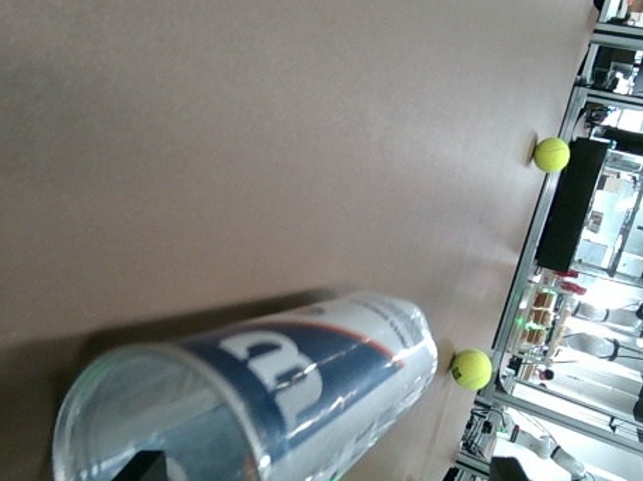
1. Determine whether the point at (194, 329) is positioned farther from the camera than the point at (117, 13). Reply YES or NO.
YES
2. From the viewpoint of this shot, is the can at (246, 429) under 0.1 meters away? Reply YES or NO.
NO
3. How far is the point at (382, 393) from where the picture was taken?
0.230 meters
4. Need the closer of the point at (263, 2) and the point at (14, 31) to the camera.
the point at (14, 31)
